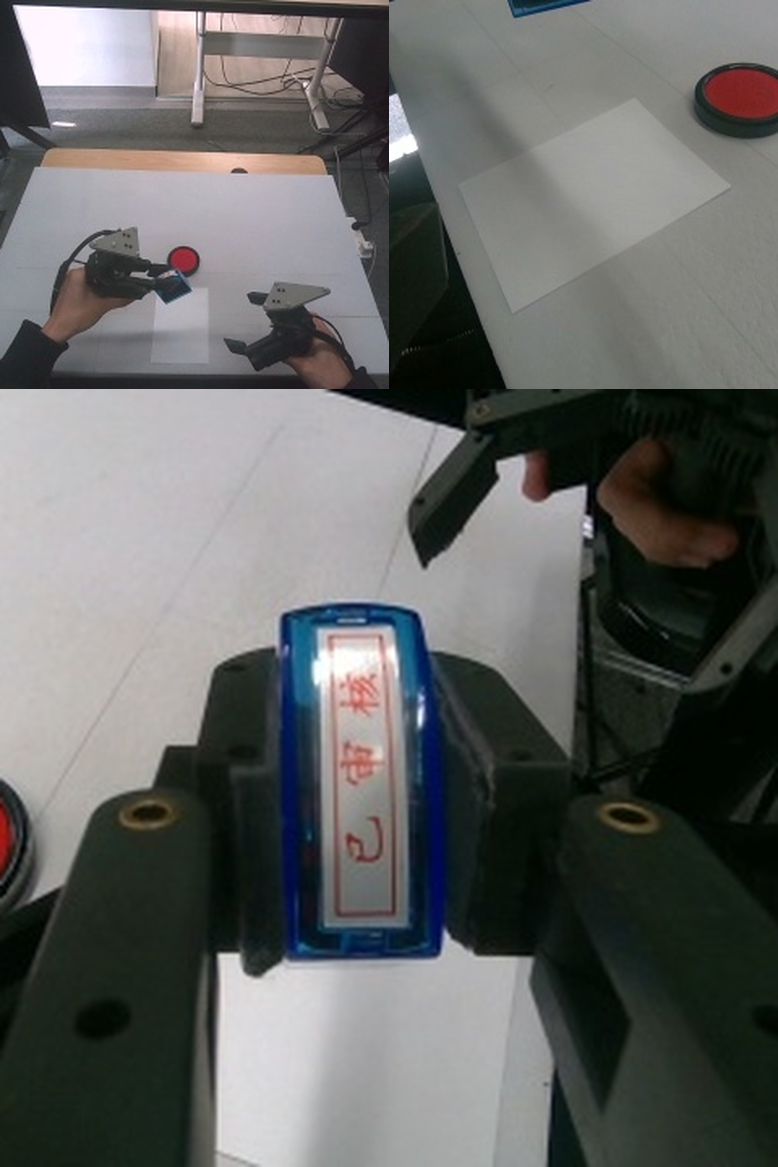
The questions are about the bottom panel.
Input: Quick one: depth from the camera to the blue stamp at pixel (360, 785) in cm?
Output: about 8.6 cm
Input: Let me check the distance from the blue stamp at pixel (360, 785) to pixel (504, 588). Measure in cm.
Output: about 33.2 cm
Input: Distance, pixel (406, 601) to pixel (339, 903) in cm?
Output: about 29.6 cm
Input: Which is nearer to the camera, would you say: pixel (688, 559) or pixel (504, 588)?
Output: pixel (688, 559)
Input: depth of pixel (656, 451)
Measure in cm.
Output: about 25.0 cm
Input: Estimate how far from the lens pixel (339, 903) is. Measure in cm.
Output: about 9.0 cm
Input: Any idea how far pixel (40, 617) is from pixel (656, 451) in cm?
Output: about 25.1 cm
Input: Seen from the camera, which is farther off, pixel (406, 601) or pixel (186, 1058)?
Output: pixel (406, 601)
